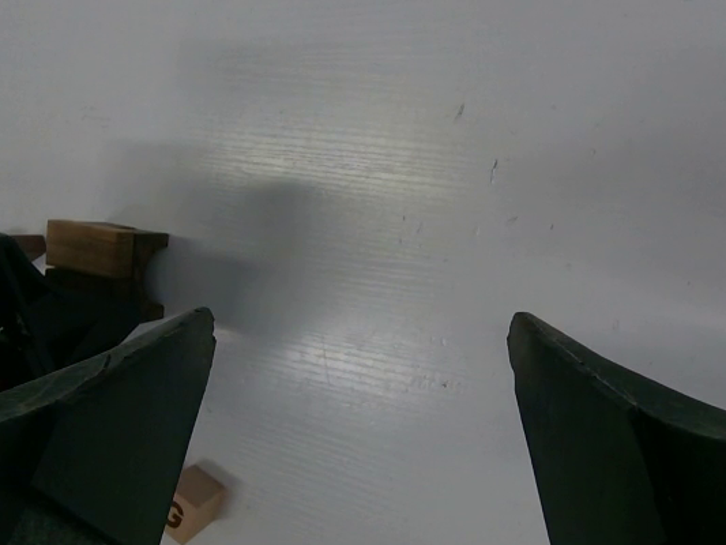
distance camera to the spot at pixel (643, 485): 72 mm.
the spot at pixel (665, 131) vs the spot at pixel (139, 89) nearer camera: The spot at pixel (665, 131).
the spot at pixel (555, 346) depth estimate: 112 mm.
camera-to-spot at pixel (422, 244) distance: 299 mm.
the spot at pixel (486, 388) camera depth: 292 mm.
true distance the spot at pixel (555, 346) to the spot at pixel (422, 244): 191 mm.
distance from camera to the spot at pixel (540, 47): 268 mm.
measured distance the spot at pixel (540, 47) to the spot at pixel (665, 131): 75 mm.
